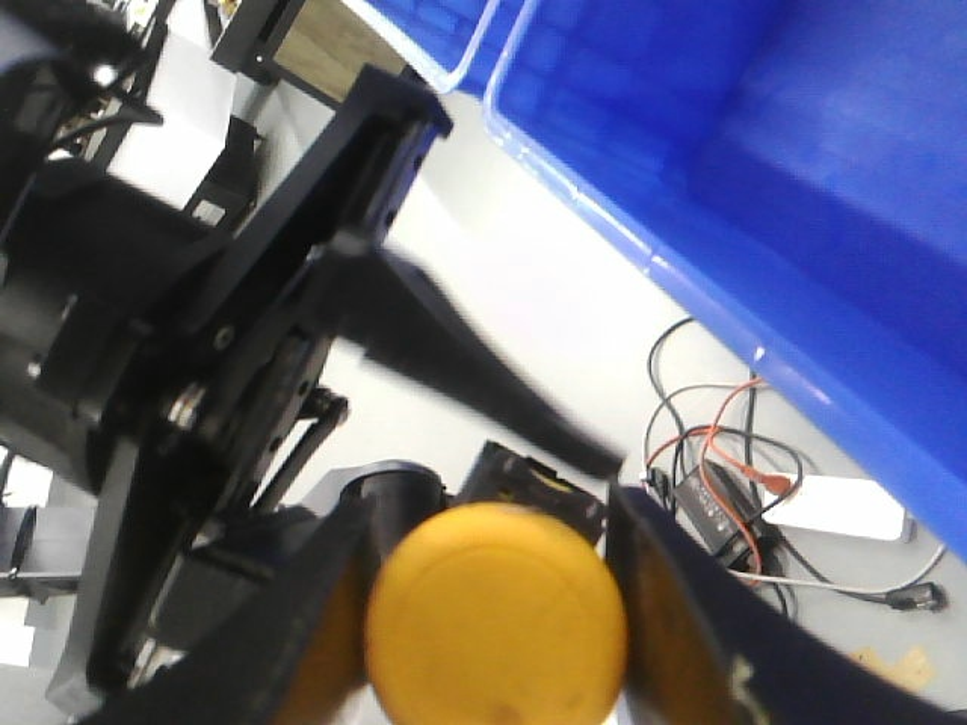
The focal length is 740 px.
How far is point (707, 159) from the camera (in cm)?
50.9
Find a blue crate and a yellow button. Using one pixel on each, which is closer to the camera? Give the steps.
Blue crate: pixel (766, 150), depth ≈ 47.0 cm
Yellow button: pixel (499, 627), depth ≈ 9.9 cm
Compare the depths: 9.9 < 47.0
Closer to the camera: yellow button
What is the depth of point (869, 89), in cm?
42.0
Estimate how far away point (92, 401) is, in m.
0.143
